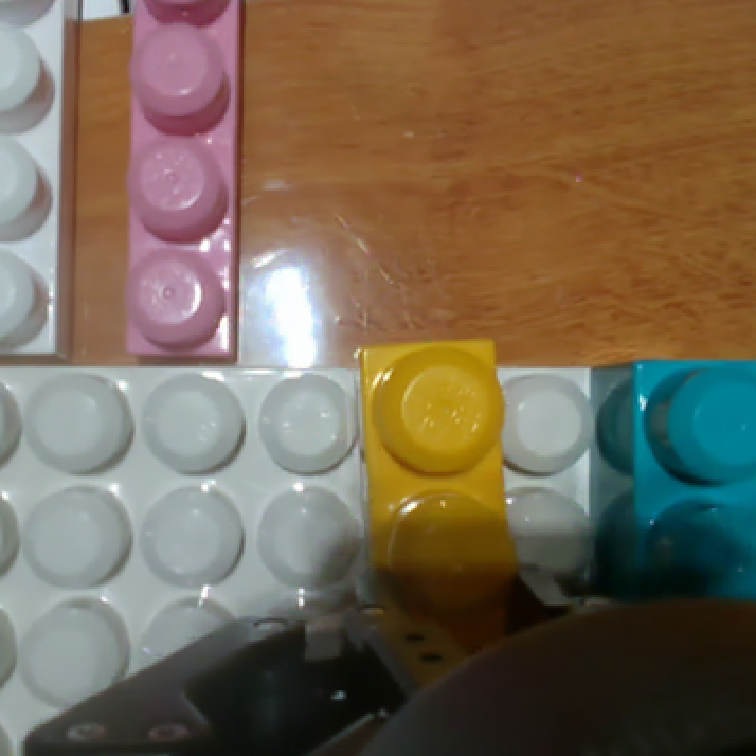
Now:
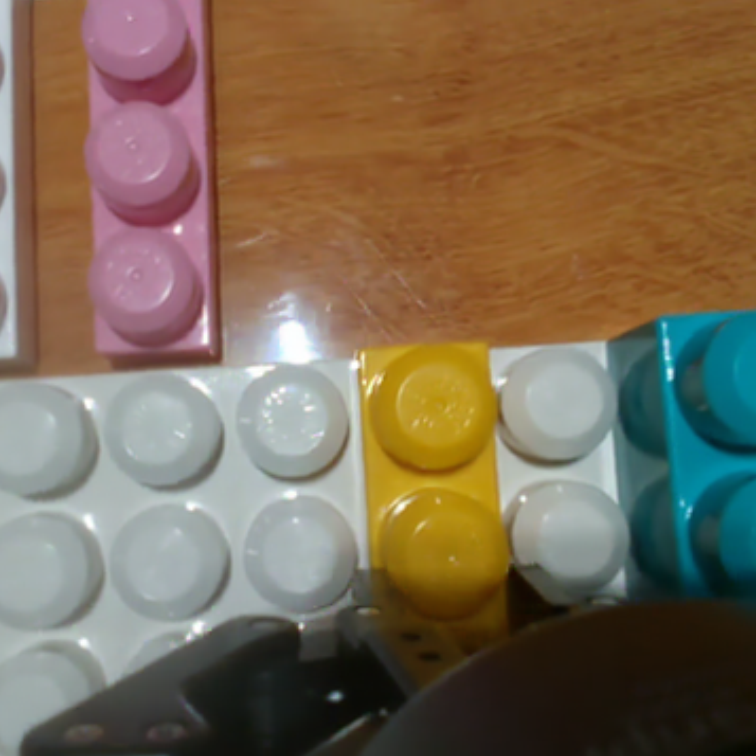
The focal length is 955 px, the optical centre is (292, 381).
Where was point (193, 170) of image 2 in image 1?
[222, 197]
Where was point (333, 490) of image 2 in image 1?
[339, 483]
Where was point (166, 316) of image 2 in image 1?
[192, 328]
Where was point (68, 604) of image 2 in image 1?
[101, 570]
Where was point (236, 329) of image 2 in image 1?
[250, 331]
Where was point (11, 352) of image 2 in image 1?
[51, 348]
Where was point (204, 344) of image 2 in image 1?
[224, 348]
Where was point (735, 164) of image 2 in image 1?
[710, 211]
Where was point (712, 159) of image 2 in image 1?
[689, 206]
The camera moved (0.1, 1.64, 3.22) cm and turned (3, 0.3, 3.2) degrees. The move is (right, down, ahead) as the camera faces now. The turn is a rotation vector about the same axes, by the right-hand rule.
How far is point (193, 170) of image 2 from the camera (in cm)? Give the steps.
Match in image 1: (222, 197)
Lens distortion: small
Without the rotation = (222, 197) rotated by (-3, -0.3, -3.2) degrees = (209, 253)
Disparity in y = 253 - 170 = 83 px
Pixels from centre = 253 - 381 = -128 px
Depth = (focal length * move down - pixels from centre * move ahead) / disparity = (955 * 1.64 - (-128) * 3.22) / 83 = (1566.2 - (-412.16)) / 83 = 1978.36 / 83 = 23.8 cm
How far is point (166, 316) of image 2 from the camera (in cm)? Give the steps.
Match in image 1: (192, 328)
Lens distortion: small
Without the rotation = (192, 328) rotated by (-3, -0.3, -3.2) degrees = (186, 384)
Disparity in y = 384 - 316 = 68 px
Pixels from centre = 384 - 381 = 3 px
Depth = (focal length * move down - pixels from centre * move ahead) / disparity = (955 * 1.64 - 3 * 3.22) / 68 = (1566.2 - 9.66) / 68 = 1556.54 / 68 = 22.9 cm
